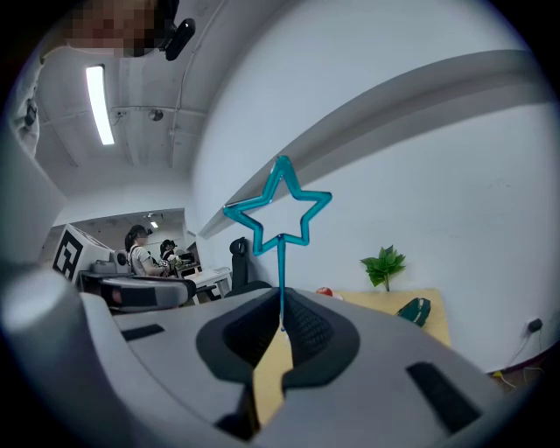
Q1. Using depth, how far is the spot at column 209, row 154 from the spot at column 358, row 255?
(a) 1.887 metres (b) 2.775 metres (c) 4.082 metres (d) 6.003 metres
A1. a

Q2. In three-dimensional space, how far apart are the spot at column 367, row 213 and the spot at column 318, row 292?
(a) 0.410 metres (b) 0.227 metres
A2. a

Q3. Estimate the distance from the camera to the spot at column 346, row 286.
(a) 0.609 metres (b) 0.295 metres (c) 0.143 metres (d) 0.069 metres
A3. a

